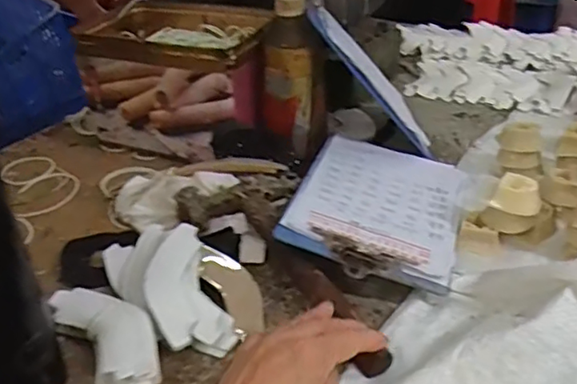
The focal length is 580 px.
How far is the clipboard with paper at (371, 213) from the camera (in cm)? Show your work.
Opposite edges: (281, 215), (454, 262)
True span ≈ 17.2 cm
Span in pixels = sqrt((454 - 281)^2 + (262 - 215)^2) = 179 px
Depth = focal length * true span / span in pixels = 580 * 17.2 / 179 = 55.7 cm
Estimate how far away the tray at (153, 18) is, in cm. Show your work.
Opposite edges: (72, 29), (259, 41)
True span ≈ 22.9 cm
Span in pixels = sqrt((259 - 72)^2 + (41 - 29)^2) = 187 px
Depth = focal length * true span / span in pixels = 580 * 22.9 / 187 = 71.0 cm
